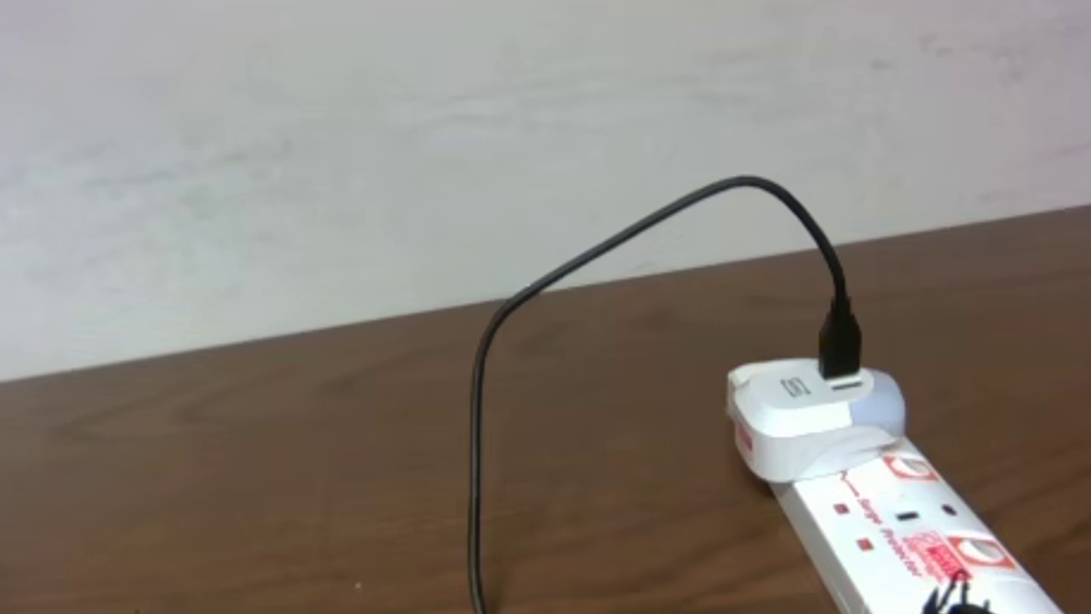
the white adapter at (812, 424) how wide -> Around 76 millimetres.
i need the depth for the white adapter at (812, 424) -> Around 341 millimetres.
